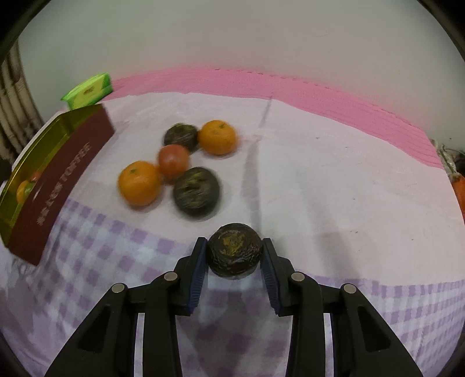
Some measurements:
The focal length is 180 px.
width check, the dark wrinkled fruit at column 234, row 249 vs 80 mm: is it wider
Yes or no?
=> no
The orange fruit at column 217, row 136 width?
=> 37 mm
Let me check the distance from the dark wrinkled fruit at column 234, row 249 to the orange fruit at column 217, row 136.
=> 106 mm
